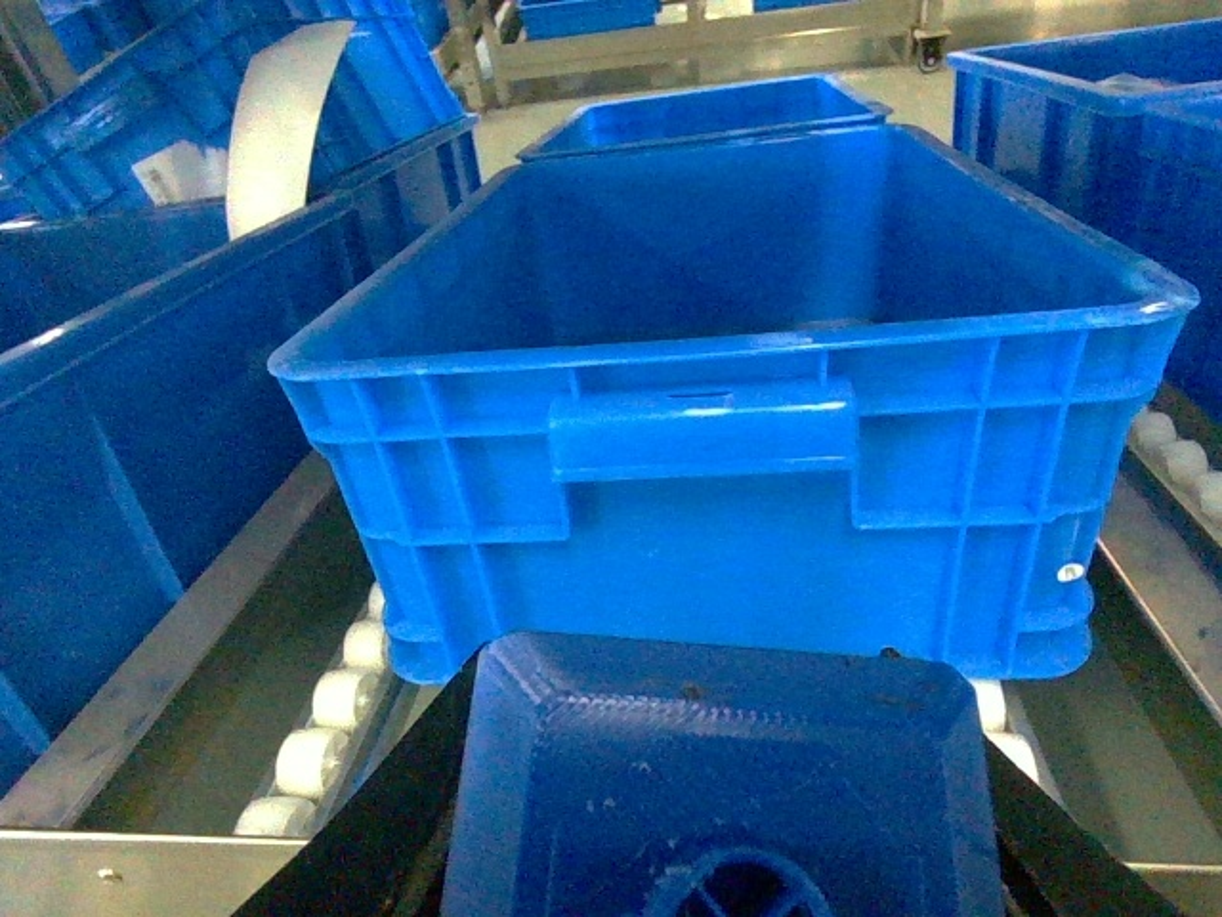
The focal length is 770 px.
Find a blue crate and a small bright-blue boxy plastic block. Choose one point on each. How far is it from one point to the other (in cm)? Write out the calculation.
Blue crate: at (167, 90), depth ≈ 65.7 cm
Small bright-blue boxy plastic block: at (634, 765), depth ≈ 6.1 cm
Difference across the image ≈ 53.0 cm
Depth difference = 65.7 - 6.1 = 59.6 cm
Distance = √(difference across the image² + depth difference²) = √(53.0² + 59.6²) = 79.8 cm
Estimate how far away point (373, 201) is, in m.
0.709
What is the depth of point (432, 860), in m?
0.063
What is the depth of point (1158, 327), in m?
0.238
